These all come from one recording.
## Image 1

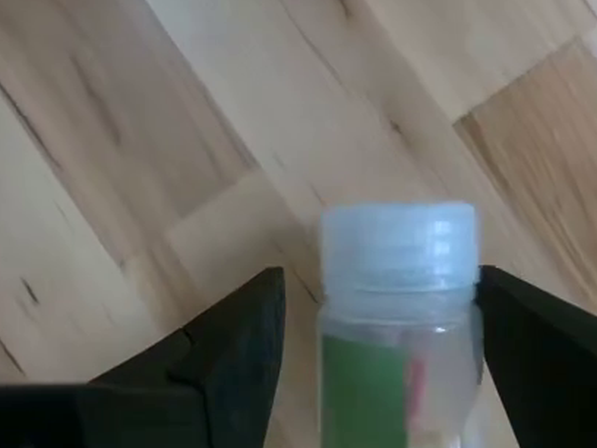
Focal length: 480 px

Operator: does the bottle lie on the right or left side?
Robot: Right
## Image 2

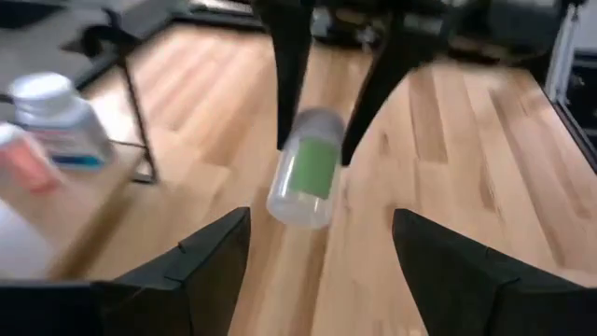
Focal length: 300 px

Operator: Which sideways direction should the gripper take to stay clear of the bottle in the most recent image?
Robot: Right
